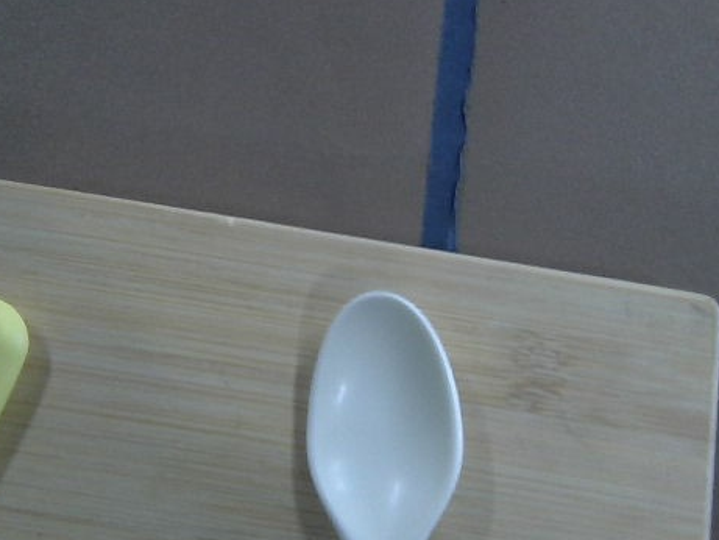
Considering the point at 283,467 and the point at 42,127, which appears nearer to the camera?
the point at 283,467

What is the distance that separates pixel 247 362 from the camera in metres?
0.168

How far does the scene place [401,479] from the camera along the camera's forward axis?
15.2 centimetres

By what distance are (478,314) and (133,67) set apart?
0.113 metres

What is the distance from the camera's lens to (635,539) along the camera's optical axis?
0.166 meters

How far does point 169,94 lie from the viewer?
0.193 meters

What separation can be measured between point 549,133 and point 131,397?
12.7cm

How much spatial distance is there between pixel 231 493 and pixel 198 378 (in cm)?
2.7

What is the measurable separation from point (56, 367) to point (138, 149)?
0.201 feet

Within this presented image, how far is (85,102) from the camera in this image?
0.628 ft

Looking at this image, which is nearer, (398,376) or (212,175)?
(398,376)

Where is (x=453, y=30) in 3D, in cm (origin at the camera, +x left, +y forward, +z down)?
(-2.6, 20.3, -6.7)

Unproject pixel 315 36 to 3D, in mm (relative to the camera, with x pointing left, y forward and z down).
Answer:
(12, 200, -64)

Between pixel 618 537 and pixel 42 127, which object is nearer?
pixel 618 537

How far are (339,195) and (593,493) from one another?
9.5 cm

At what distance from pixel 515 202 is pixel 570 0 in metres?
0.062

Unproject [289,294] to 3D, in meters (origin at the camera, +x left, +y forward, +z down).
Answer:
(0.017, 0.172, 0.006)

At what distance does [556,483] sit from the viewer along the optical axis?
0.167 m

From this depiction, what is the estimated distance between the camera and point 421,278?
0.572 feet

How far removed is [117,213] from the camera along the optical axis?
17.2cm

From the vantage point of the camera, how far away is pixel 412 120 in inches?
7.74
